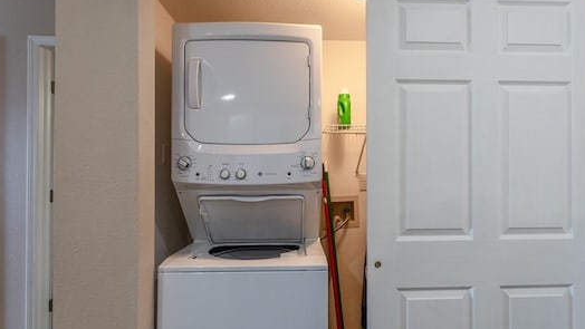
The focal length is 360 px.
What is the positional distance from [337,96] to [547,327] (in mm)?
1724

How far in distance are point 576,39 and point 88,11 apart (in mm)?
1936

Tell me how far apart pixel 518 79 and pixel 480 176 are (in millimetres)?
427

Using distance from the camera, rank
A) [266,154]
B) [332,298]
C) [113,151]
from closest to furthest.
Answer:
[113,151] → [266,154] → [332,298]

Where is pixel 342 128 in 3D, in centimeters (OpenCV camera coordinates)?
(35, -25, 244)

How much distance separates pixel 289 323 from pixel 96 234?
0.83 meters

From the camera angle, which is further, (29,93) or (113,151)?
(29,93)

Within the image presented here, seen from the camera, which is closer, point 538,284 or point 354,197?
point 538,284

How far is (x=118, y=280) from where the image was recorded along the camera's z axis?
138cm

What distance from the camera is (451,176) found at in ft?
4.66

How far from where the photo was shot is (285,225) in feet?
6.13

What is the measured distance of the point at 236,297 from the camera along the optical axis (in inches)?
58.0

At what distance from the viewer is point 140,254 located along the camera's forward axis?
139 cm

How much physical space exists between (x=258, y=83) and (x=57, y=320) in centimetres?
123

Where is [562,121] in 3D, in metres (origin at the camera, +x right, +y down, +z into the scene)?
(1.11, -0.18, 1.41)

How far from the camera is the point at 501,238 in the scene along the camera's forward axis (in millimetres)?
1403

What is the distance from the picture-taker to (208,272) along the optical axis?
4.89 feet

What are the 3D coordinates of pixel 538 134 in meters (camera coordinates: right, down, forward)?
(1.01, -0.12, 1.41)

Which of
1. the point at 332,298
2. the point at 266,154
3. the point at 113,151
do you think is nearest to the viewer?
the point at 113,151

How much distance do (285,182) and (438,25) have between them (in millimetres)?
931

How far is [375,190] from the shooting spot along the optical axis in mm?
1416

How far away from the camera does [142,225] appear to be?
1.41m

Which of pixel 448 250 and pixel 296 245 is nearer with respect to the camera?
pixel 448 250
